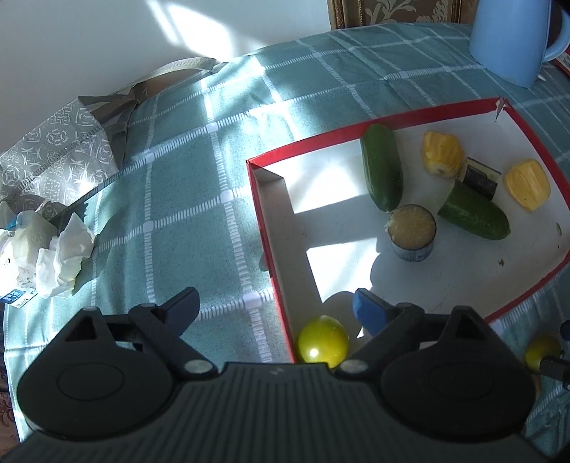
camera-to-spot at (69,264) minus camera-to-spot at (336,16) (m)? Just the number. -0.176
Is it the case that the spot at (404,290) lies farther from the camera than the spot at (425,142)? No
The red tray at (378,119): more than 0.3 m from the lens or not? No
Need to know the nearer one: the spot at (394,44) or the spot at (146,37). spot at (394,44)
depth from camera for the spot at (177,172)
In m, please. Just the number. 0.286
